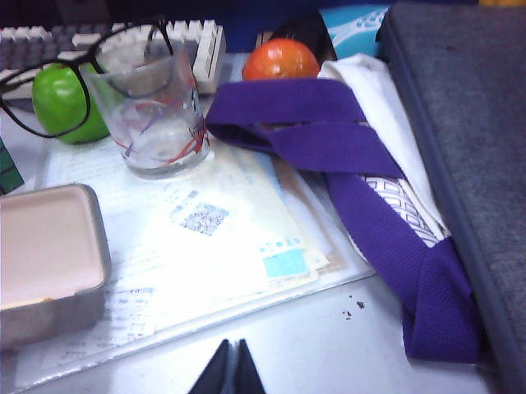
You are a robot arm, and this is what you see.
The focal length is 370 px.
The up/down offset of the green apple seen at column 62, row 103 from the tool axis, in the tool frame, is 24 mm down.
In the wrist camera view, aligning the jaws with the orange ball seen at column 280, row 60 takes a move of 15 mm right and 7 mm up.
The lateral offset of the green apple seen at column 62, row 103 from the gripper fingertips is 181 mm left.
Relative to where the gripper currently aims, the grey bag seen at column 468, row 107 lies 141 mm right and 0 mm up.
